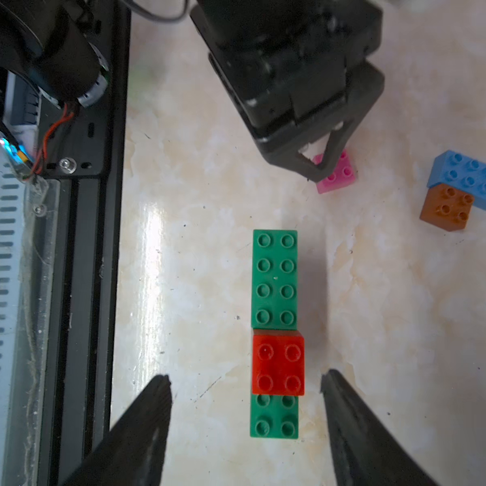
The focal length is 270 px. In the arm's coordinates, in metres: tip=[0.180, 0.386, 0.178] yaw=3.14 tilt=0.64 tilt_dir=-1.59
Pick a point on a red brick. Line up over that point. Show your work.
Red brick: pixel (278, 364)
Where the gripper would land: (246, 327)
Offset right in the picture ≈ 0.018 m
Offset up in the picture ≈ -0.008 m
Picture right, in the arm's axes = (cos(yaw), sin(yaw)) = (cos(3.14), sin(3.14)) = (-1.000, 0.002)
Picture up, in the arm's axes = (-sin(yaw), cos(yaw)) = (-0.002, -1.000)
Move = offset right × picture right + offset up × picture up = 0.018 × (-1.000, 0.002) + (-0.008) × (-0.002, -1.000) = (-0.018, 0.008) m
Target = tip + move = (0.180, 0.386) + (-0.018, 0.008) = (0.162, 0.394) m
Length of the move = √((-0.018)² + 0.008²) = 0.01970 m
Lined up before moving (within 0.02 m)? 0.01970 < 0.02, so yes
